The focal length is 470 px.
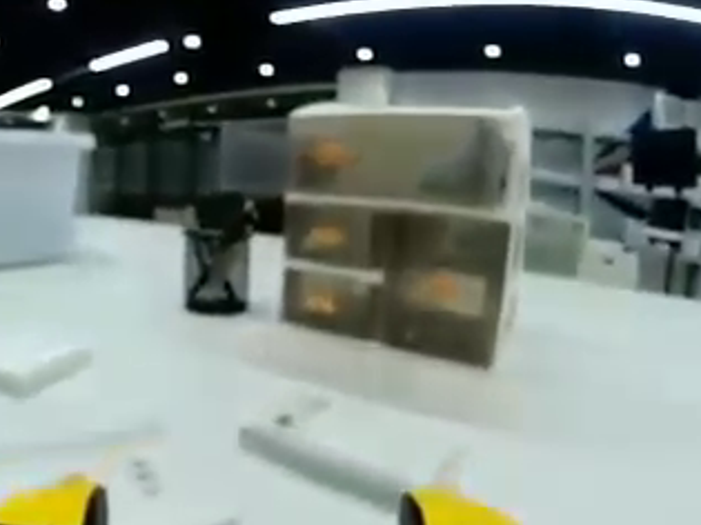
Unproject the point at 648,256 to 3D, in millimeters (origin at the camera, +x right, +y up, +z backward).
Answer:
(2073, 50, -2778)

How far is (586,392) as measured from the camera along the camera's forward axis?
1.237 feet

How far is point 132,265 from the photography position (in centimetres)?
80.2

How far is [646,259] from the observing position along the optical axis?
278.2cm

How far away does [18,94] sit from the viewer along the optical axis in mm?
4802

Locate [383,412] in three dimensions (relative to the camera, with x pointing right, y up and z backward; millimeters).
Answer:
(24, -99, -302)

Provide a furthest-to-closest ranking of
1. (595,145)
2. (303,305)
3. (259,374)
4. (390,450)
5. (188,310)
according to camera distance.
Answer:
(595,145)
(188,310)
(303,305)
(259,374)
(390,450)

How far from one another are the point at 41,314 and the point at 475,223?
473 mm

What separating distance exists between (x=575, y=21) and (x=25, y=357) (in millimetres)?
5045

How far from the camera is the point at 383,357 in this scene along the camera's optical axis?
17.44 inches

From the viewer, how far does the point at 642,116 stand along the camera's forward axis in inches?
175.00

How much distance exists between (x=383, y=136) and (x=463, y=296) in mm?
160

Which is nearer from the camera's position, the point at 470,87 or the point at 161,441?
the point at 161,441

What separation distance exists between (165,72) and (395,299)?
19.662 ft

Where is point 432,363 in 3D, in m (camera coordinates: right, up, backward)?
(0.078, -0.093, -0.428)

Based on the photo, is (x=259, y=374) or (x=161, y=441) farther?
(x=259, y=374)

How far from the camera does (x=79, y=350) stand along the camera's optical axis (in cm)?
33.5

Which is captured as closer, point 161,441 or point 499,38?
point 161,441

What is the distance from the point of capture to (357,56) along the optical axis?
529.8 cm

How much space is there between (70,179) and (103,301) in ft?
1.200

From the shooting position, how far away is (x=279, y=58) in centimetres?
535.4

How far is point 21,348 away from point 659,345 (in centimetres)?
72.6

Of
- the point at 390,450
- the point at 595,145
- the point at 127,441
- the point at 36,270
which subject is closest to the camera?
the point at 127,441
